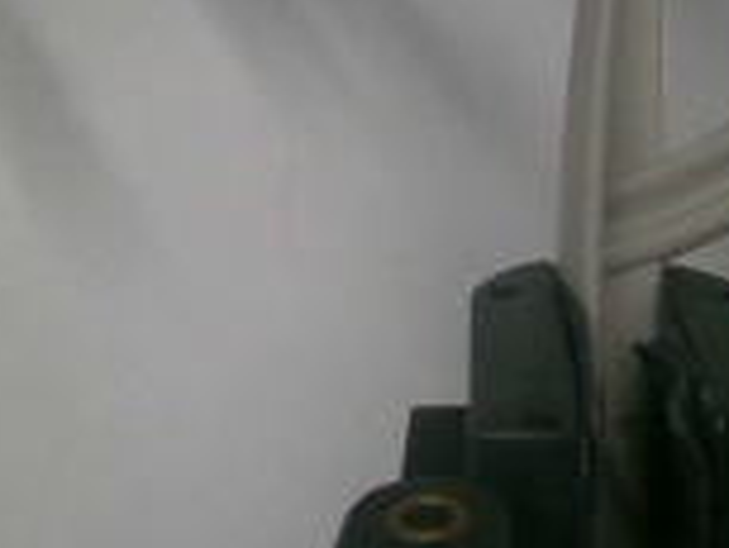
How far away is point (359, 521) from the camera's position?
7.1 cm

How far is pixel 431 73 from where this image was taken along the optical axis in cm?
15.5

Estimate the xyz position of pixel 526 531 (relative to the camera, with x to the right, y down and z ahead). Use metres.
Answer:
(0.012, 0.019, 0.075)

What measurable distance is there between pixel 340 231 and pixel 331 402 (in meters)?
0.025

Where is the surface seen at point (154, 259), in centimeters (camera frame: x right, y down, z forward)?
(-2.9, -0.2, 15.2)

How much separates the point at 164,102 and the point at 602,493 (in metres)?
0.101

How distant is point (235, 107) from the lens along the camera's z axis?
6.26 inches

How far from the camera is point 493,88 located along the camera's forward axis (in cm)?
15.2

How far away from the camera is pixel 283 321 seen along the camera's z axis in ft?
0.476

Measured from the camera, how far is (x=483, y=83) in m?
0.153

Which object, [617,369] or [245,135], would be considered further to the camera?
[245,135]

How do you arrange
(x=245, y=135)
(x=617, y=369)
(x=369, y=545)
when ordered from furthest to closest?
(x=245, y=135), (x=617, y=369), (x=369, y=545)

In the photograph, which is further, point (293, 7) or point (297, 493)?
point (293, 7)

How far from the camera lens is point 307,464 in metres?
0.137

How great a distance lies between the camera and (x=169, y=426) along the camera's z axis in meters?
0.143

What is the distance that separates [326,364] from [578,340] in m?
0.059

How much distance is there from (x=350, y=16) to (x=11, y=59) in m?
0.053

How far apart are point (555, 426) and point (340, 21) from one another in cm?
10.1

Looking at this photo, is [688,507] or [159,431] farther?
[159,431]

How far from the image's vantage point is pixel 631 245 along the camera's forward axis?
90 mm

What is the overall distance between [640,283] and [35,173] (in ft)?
0.336

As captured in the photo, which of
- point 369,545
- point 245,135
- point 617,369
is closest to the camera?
point 369,545

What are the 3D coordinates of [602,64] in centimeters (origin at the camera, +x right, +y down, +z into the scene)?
(2.2, -1.9, 9.1)
